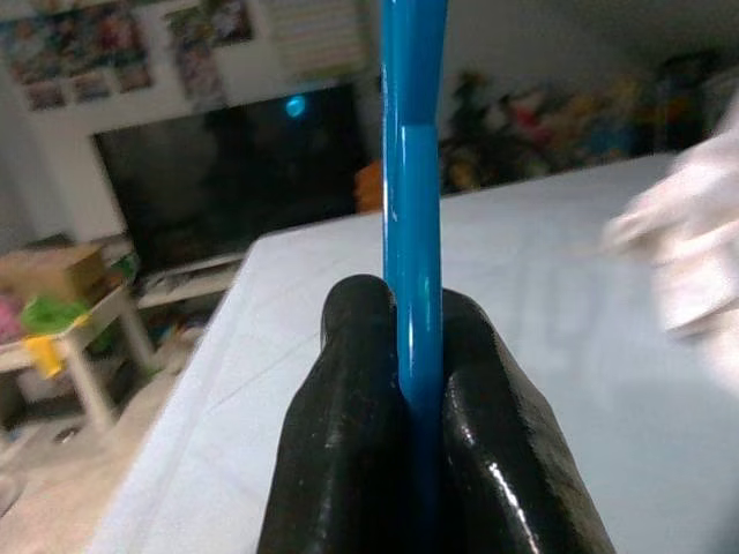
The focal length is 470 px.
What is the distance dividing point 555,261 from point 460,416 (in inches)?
15.58

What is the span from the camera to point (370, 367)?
6.6 centimetres

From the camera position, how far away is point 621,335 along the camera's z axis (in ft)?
0.94

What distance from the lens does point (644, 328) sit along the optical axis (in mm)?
288

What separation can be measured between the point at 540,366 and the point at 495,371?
0.734ft

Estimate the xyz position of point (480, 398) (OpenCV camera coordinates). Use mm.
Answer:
(14, 16, 62)

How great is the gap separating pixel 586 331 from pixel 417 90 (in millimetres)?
265

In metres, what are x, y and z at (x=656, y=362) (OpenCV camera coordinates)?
(0.155, 0.048, 0.254)

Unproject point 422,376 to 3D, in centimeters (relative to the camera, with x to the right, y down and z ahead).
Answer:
(0.7, 1.4, 6.5)

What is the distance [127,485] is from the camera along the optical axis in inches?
9.11

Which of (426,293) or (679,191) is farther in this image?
(679,191)

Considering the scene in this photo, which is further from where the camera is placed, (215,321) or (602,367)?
(215,321)

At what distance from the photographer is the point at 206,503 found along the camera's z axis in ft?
0.69

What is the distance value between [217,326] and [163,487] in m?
0.20

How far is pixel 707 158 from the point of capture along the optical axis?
0.855ft

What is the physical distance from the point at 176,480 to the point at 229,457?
0.087 feet

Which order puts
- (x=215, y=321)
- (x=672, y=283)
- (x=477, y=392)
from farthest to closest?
(x=215, y=321), (x=672, y=283), (x=477, y=392)

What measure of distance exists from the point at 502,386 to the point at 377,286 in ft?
0.10

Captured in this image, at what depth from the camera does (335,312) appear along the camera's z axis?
3.18 inches

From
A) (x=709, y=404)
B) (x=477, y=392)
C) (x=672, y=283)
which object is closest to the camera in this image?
(x=477, y=392)

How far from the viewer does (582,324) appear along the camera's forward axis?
1.006 ft

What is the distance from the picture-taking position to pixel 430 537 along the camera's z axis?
0.205 ft

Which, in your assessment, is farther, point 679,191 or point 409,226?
point 679,191
